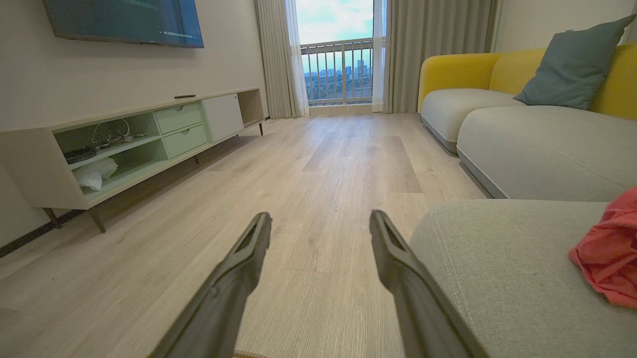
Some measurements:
Question: What's the camera's distance to the spot at (181, 169)? Tell me briefly.
Answer: I'd estimate 190 cm.

Question: What's the straight distance from the spot at (506, 49) over to the spot at (336, 103)? Tell me briefly.
Answer: I'd say 222 cm.

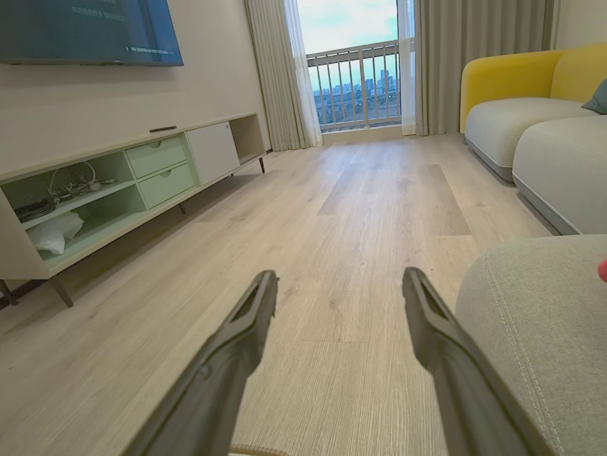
Question: What's the camera's distance to the spot at (242, 179)? Tell me briefly.
Answer: I'd estimate 273 cm.

Question: What's the straight distance from the spot at (162, 117) over to the spot at (133, 393)? Tell me briefly.
Answer: I'd say 187 cm.

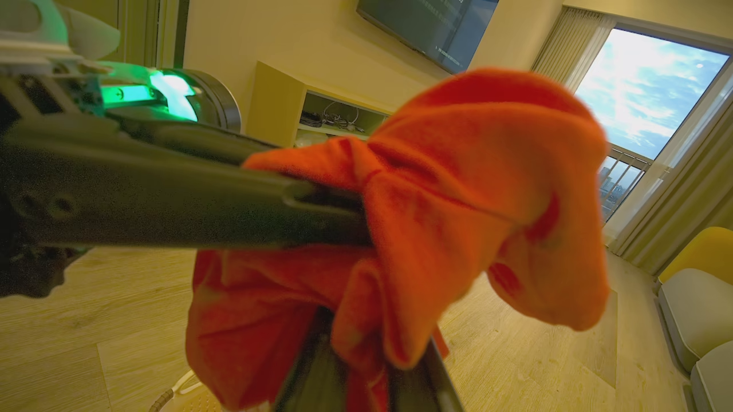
Question: What's the camera's distance to the spot at (532, 54)? Tell me briefly.
Answer: I'd estimate 315 cm.

Question: What's the straight distance from the spot at (532, 54) over to the spot at (413, 26)? Tell me briefly.
Answer: I'd say 224 cm.

